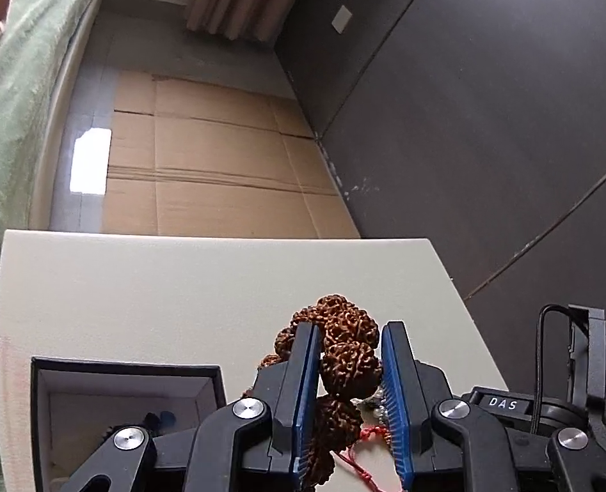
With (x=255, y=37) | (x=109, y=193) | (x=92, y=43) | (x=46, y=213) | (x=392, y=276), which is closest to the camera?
(x=392, y=276)

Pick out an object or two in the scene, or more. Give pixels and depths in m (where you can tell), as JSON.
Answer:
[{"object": "open black jewelry box", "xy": [121, 372], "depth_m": 0.179}, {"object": "white table", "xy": [184, 286], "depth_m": 0.285}, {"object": "brown knobbly-bead bracelet", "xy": [347, 366]}]

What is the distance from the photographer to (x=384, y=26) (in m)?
1.011

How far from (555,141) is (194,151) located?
2.877 ft

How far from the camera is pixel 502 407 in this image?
199 millimetres

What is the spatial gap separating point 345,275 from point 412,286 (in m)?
0.078

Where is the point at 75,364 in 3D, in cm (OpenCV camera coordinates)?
(-11.4, 5.9, 16.7)

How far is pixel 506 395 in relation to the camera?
20.4 cm

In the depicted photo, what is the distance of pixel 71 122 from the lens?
34.95 inches

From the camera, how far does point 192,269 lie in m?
0.297

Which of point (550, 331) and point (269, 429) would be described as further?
point (550, 331)

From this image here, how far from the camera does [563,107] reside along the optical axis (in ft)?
1.917

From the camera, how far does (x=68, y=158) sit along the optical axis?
821 millimetres

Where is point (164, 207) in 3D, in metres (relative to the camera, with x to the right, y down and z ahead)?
(-0.322, -0.085, 0.873)

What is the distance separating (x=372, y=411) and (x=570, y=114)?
0.641 metres

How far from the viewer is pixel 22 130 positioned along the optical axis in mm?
309

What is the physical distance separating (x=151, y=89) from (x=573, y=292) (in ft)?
4.066

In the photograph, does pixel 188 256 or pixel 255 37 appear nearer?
pixel 188 256
